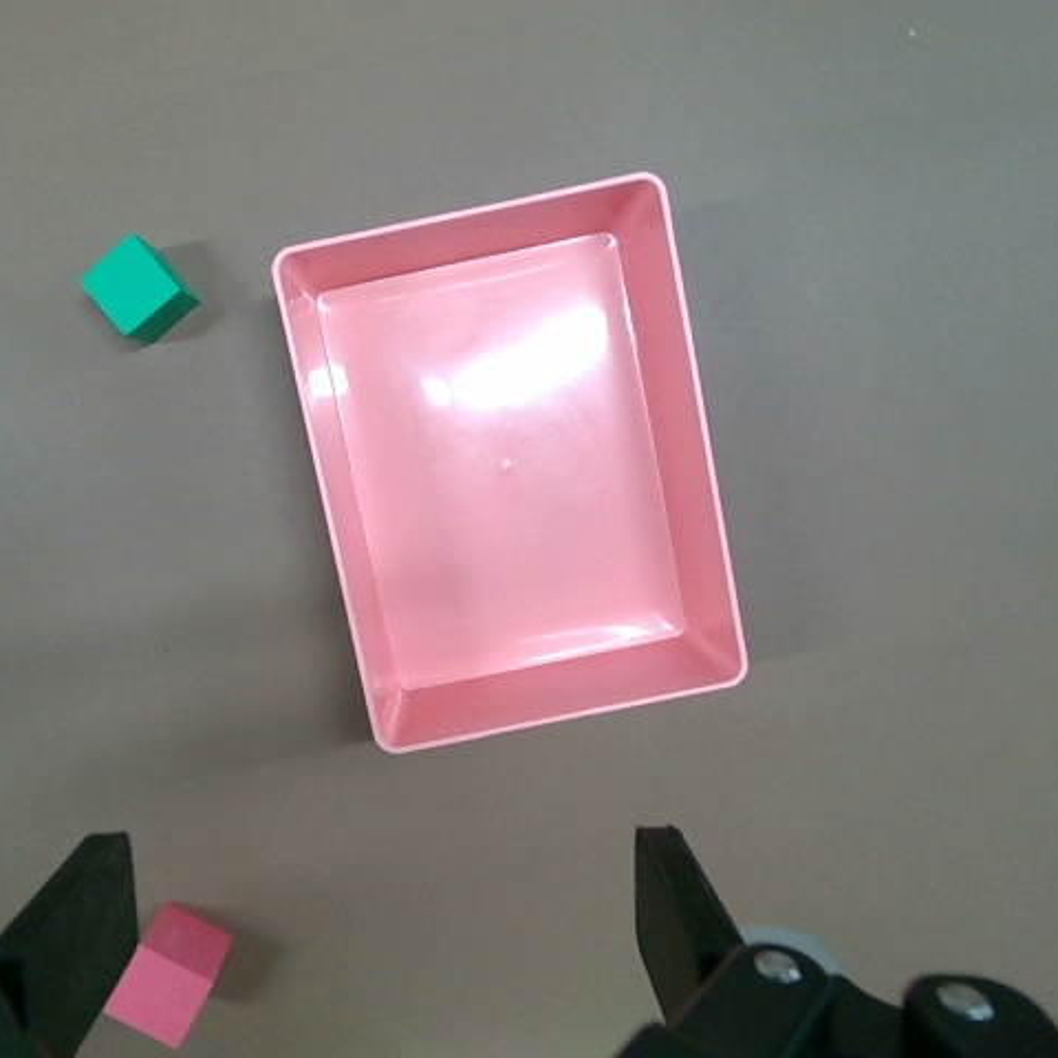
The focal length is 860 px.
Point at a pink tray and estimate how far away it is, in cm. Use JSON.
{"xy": [497, 362], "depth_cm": 60.9}
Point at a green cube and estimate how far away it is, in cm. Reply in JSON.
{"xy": [131, 285], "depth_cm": 56.2}
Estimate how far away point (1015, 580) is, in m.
0.627
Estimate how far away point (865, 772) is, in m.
0.645
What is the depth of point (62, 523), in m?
0.626
